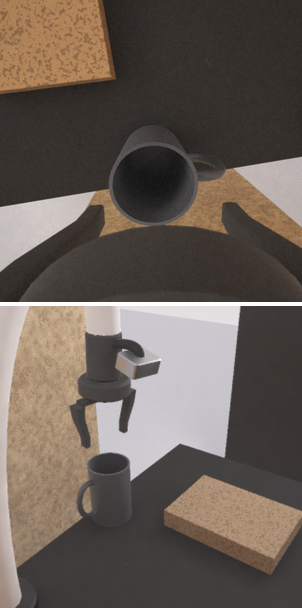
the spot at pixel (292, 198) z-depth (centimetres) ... 114.6
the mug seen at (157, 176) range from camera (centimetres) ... 29.8
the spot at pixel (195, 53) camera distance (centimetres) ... 26.7
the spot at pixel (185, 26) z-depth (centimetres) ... 26.0
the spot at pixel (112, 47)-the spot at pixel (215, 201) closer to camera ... spot at pixel (112, 47)
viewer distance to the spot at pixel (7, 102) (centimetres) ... 28.0
